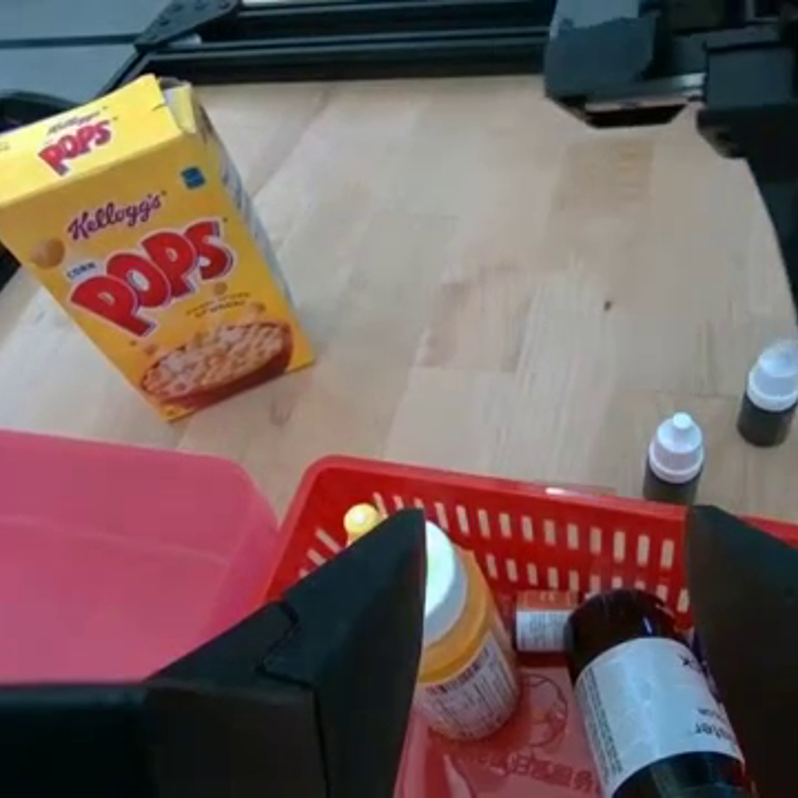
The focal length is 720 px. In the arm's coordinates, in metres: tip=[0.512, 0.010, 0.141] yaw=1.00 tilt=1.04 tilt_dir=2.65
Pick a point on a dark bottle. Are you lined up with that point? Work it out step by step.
Dark bottle: at (650, 708)
Going straight down, the gripper lands at: (579, 757)
Error right in the picture ≈ 0.019 m
Error up in the picture ≈ 0.000 m
Picture right, in the arm's axes = (cos(yaw), sin(yaw)) = (cos(1.00), sin(1.00)) = (0.540, 0.841)
Picture up, in the arm's axes = (-sin(yaw), cos(yaw)) = (-0.841, 0.540)
Move = error right * picture right + error up * picture up = 0.019 * (0.540, 0.841) + 0.000 * (-0.841, 0.540) = (0.010, 0.016) m
Target = tip + move = (0.512, 0.010) + (0.010, 0.016) = (0.522, 0.026) m
Distance to move = sqrt(0.010^2 + 0.016^2) = 0.019 m
Lined up (within 0.02 m)? 0.019 < 0.02, so yes
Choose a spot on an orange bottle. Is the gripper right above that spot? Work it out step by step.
Orange bottle: at (462, 650)
Going straight down, the gripper lands at: (579, 757)
Error right in the picture ≈ -0.024 m
Error up in the picture ≈ 0.008 m
Picture right, in the arm's axes = (cos(yaw), sin(yaw)) = (cos(1.00), sin(1.00)) = (0.540, 0.841)
Picture up, in the arm's axes = (-sin(yaw), cos(yaw)) = (-0.841, 0.540)
Move = error right * picture right + error up * picture up = -0.024 * (0.540, 0.841) + 0.008 * (-0.841, 0.540) = (-0.020, -0.016) m
Target = tip + move = (0.512, 0.010) + (-0.020, -0.016) = (0.492, -0.006) m
Distance to move = sqrt((-0.020)^2 + (-0.016)^2) = 0.026 m
Lined up (within 0.02 m)? 0.026 >= 0.02, so no
